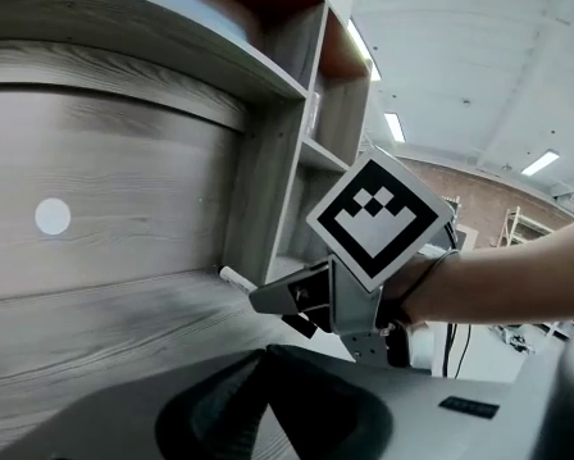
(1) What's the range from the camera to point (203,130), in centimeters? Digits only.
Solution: 28.7
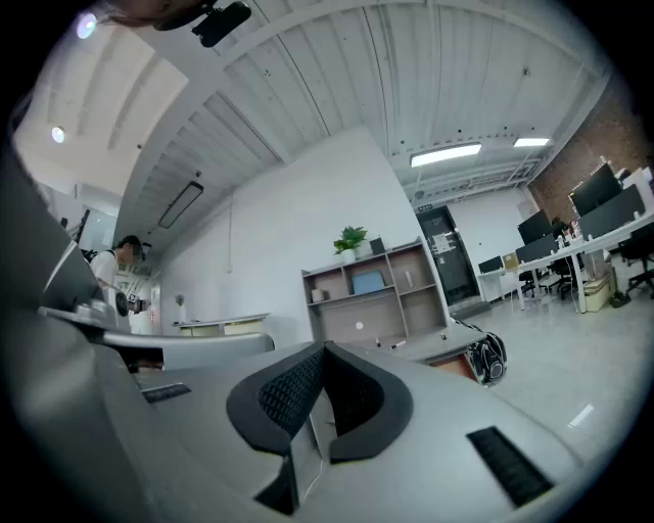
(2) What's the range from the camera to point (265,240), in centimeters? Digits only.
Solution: 150.5
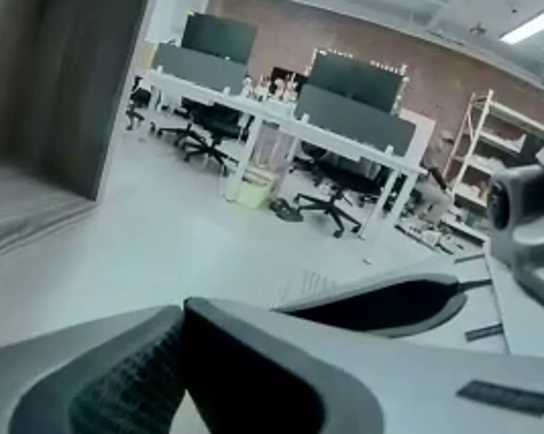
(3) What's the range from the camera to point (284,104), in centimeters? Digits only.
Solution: 214.9
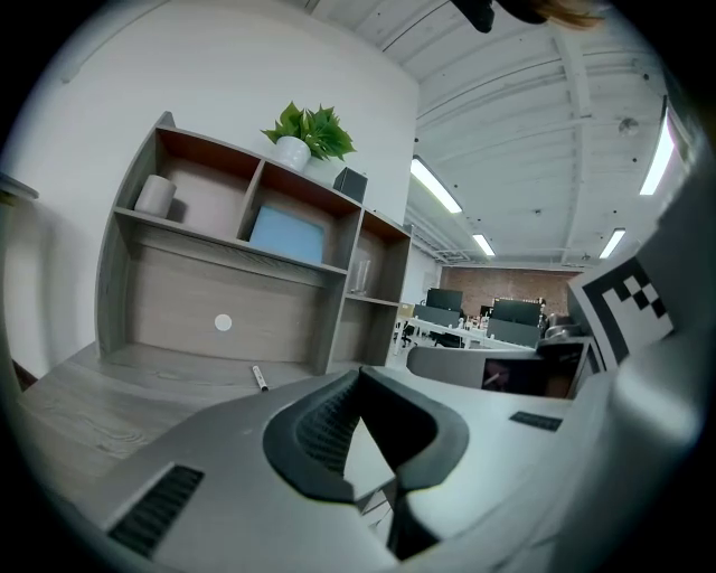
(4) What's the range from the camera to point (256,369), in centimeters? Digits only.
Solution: 39.7
